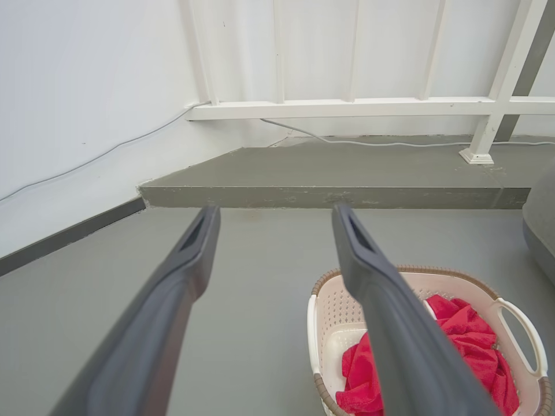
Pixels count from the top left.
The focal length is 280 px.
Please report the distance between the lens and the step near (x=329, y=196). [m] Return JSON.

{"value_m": 0.780}

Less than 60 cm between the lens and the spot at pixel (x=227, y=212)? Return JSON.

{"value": false}

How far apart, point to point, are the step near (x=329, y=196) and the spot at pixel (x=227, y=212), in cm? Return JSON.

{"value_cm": 29.3}

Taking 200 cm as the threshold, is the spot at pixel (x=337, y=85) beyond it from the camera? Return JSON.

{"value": false}

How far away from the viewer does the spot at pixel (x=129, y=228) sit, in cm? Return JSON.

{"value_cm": 77.6}

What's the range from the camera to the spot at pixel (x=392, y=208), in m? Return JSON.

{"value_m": 0.787}

